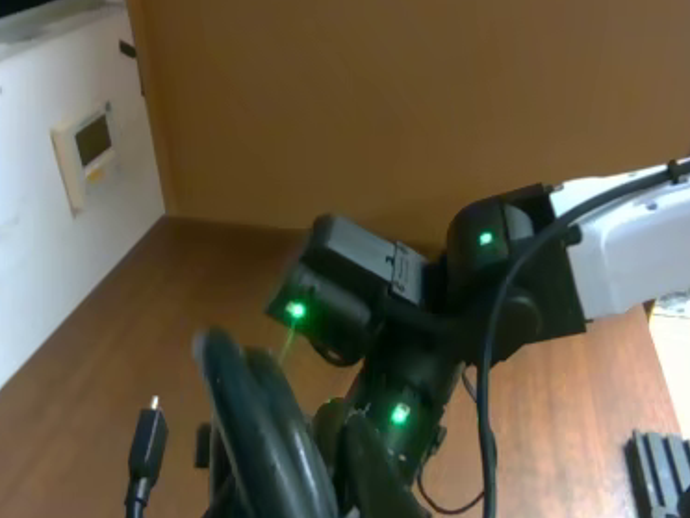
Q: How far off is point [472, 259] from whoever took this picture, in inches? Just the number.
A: 12.6
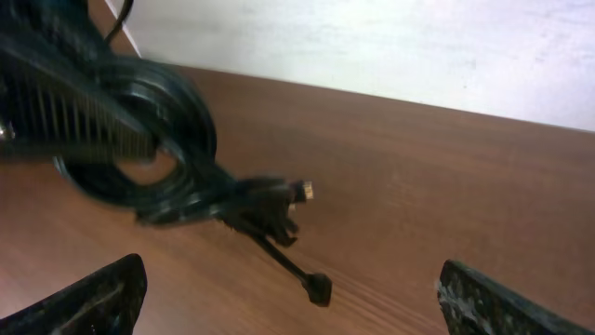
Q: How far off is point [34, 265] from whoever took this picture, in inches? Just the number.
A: 20.4
